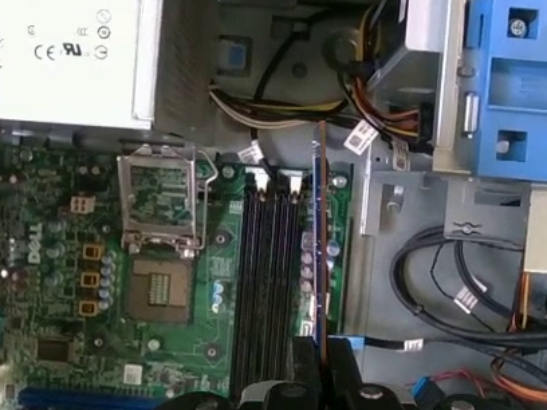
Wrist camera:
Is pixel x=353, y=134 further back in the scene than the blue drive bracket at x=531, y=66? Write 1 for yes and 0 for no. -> 1
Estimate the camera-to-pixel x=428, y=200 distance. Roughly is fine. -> about 350 millimetres
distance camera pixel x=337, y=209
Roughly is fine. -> about 342 millimetres
